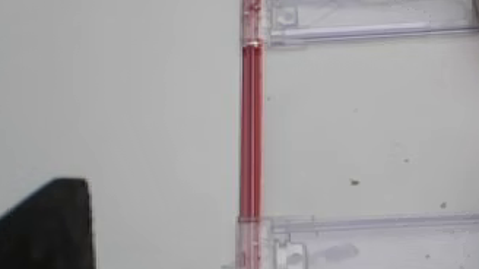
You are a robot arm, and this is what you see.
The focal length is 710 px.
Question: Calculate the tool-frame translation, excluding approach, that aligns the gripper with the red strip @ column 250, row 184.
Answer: left: 0.018 m / down: 0.101 m

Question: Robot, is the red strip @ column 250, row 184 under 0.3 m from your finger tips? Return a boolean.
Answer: true

